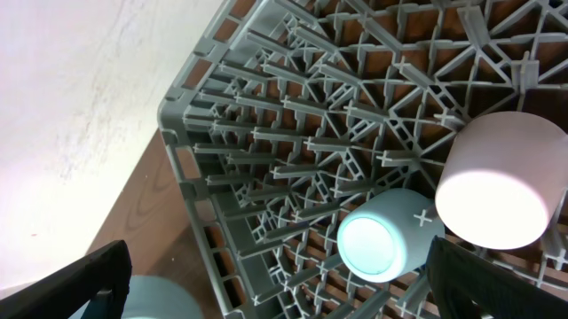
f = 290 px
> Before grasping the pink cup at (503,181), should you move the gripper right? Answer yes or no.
Yes.
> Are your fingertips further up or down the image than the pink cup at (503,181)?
Down.
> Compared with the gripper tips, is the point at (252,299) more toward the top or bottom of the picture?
Bottom.
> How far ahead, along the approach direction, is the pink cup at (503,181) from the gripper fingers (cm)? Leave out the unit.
7.2
